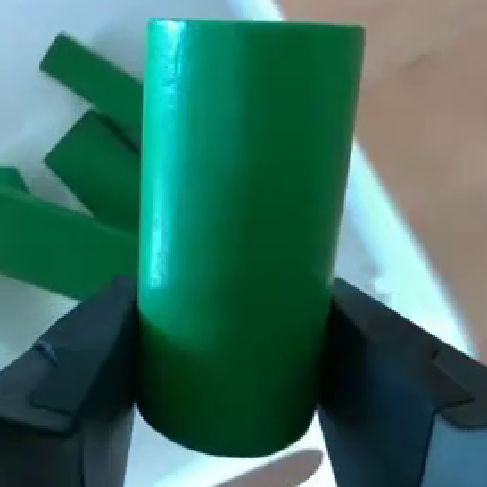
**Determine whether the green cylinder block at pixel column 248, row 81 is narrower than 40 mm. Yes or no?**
yes

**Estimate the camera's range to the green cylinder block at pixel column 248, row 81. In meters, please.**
0.071 m

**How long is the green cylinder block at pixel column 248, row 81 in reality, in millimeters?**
59 mm

